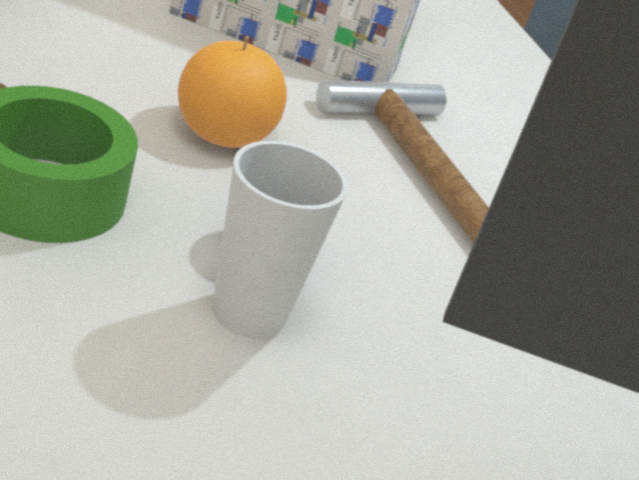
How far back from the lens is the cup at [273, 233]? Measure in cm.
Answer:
64.8 cm
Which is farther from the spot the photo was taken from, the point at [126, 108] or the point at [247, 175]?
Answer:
The point at [126, 108]
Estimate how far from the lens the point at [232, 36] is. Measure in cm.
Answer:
101.5 cm
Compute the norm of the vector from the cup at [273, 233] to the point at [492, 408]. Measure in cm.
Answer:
17.9 cm
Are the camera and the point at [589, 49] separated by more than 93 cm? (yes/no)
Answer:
No
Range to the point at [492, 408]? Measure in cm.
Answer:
70.9 cm
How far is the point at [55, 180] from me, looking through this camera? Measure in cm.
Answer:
69.6 cm
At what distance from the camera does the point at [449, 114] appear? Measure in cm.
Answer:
100.9 cm
